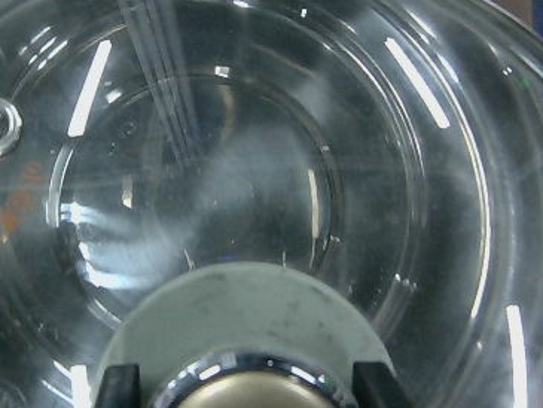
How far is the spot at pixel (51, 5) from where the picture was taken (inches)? Around 7.4 in.
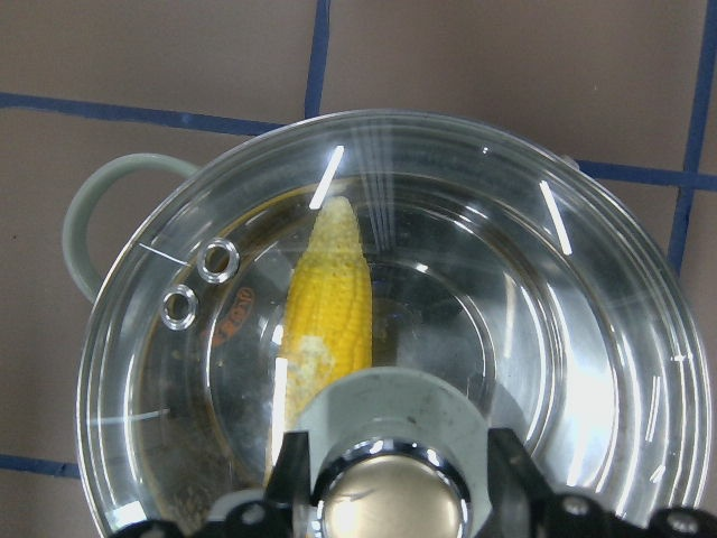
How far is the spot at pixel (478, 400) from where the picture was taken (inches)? Around 11.6 in.
